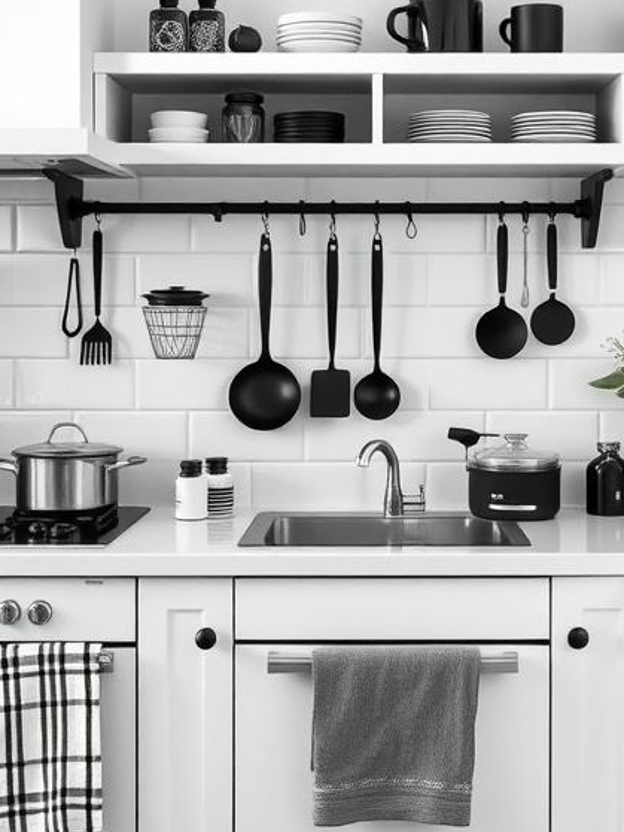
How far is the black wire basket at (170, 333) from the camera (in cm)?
301.6
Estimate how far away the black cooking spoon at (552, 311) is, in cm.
310.5
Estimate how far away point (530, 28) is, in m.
2.832
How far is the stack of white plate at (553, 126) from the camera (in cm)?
283.8
